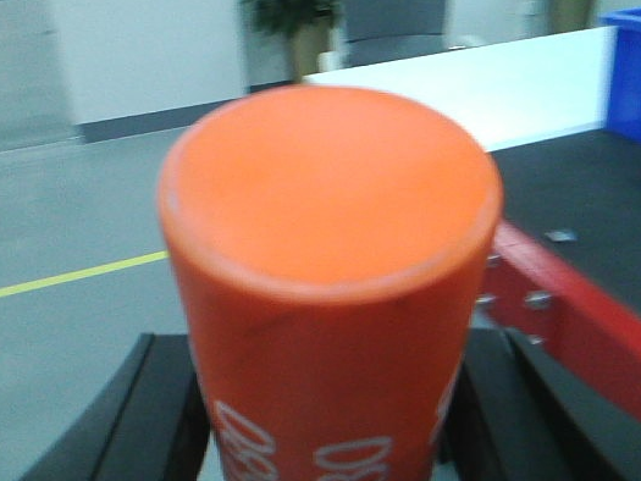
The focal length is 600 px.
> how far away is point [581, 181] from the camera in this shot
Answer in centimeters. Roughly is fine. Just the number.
80
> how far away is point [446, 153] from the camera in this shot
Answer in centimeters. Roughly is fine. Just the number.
9
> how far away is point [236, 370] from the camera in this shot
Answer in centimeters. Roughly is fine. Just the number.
8
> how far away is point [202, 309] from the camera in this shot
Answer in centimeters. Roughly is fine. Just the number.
8
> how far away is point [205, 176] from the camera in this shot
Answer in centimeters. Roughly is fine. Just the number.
8
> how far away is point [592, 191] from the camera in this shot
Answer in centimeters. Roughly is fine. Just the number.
77
